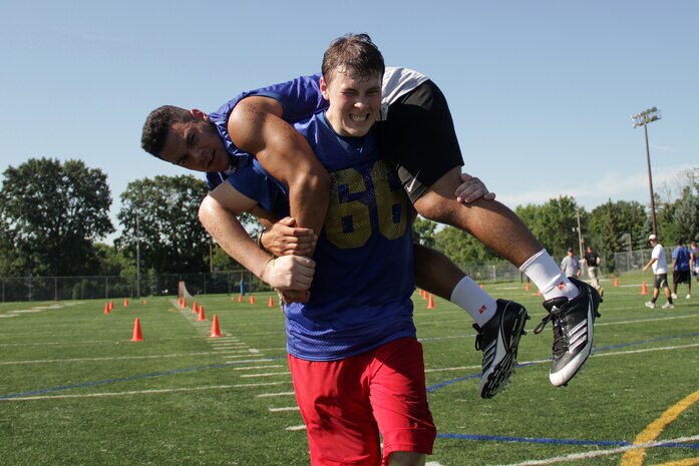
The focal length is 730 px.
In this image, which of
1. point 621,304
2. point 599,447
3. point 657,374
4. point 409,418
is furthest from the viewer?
point 621,304

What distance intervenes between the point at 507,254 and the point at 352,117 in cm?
86

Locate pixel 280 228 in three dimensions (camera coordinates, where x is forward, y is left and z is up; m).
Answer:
(2.94, 0.28, 0.02)

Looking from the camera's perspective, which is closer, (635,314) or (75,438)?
(75,438)

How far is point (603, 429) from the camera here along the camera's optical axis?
548cm

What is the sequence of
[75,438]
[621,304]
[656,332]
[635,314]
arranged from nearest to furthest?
1. [75,438]
2. [656,332]
3. [635,314]
4. [621,304]

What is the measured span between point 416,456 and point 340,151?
125 centimetres

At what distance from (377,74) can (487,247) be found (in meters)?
0.84

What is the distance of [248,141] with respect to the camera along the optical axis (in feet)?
9.69

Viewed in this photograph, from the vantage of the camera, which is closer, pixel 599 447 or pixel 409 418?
pixel 409 418

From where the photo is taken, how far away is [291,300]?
3.02 m

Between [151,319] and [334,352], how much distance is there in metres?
22.3

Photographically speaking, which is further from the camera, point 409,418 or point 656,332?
point 656,332

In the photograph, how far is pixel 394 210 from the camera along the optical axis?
3086 mm

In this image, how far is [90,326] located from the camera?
68.8 feet

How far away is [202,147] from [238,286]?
208 ft

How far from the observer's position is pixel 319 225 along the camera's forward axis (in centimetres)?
292

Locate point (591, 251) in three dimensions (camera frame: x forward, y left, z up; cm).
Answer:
(2627, -866, -65)

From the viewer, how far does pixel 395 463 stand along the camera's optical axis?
2.85 m

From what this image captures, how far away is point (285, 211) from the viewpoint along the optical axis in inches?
127

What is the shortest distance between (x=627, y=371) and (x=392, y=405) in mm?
6043

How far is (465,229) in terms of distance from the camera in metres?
3.03

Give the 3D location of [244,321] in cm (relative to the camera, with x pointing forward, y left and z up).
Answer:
(2061, 296, -248)
